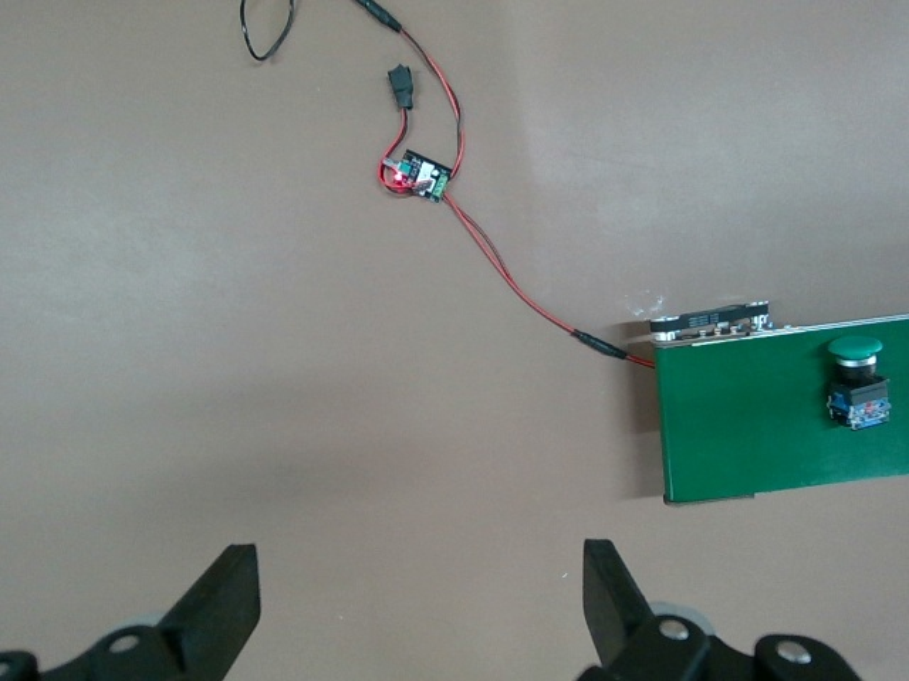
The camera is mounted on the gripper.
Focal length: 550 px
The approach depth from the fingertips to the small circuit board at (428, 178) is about 38.4 cm.
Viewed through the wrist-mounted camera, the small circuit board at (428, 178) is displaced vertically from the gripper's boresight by 19.2 cm up.
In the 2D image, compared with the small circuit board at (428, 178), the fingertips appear lower.
